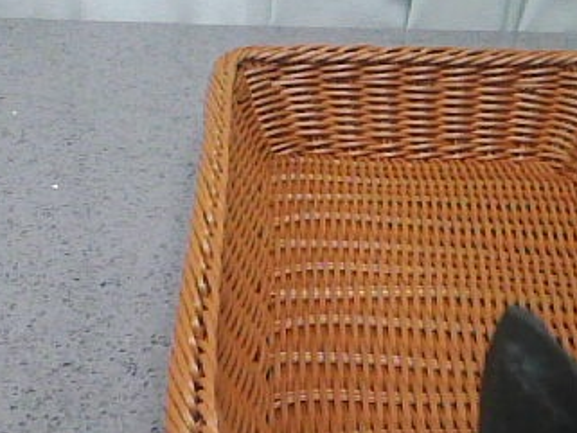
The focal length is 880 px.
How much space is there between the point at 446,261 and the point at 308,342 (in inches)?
3.72

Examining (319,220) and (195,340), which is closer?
(195,340)

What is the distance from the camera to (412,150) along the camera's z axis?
52.4cm

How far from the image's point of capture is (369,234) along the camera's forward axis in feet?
1.487

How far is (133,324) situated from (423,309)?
130mm

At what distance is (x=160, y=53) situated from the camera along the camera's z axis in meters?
0.670

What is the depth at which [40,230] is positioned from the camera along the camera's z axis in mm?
453

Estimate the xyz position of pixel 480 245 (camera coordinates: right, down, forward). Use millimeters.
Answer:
(95, 14, 450)

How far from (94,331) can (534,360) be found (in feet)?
1.031

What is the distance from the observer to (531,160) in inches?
20.71

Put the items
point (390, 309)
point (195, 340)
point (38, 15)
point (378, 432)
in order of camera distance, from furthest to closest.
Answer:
point (38, 15) > point (390, 309) > point (378, 432) > point (195, 340)

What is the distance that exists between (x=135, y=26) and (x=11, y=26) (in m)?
0.100

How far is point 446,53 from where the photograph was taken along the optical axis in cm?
51.7

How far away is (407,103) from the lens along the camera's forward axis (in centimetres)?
51.8

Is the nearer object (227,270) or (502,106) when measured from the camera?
(227,270)

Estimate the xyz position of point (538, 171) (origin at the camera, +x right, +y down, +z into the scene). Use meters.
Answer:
(0.141, -0.026, 0.518)

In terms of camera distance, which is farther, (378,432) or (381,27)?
(381,27)

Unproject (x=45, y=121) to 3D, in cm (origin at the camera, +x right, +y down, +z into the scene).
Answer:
(-15.7, -6.2, 55.9)

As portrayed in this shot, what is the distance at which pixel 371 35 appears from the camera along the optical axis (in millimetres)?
727

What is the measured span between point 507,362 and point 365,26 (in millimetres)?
665

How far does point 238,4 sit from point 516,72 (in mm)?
285

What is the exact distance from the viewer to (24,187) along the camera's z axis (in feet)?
1.599

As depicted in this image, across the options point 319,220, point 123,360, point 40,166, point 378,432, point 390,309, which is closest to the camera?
point 378,432
